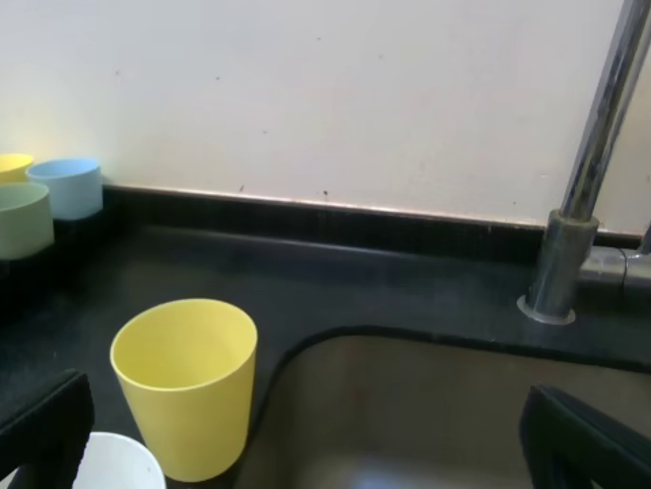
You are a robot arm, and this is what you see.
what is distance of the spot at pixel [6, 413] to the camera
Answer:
7.4 cm.
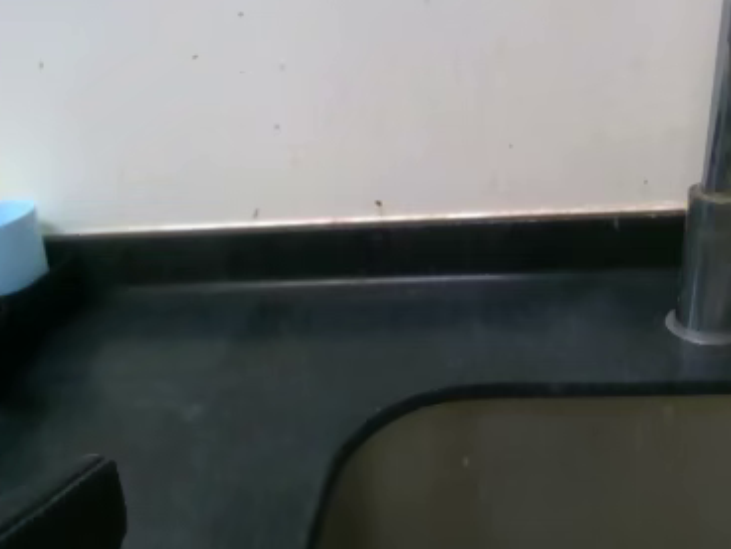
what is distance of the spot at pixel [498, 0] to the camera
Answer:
41.9 cm.
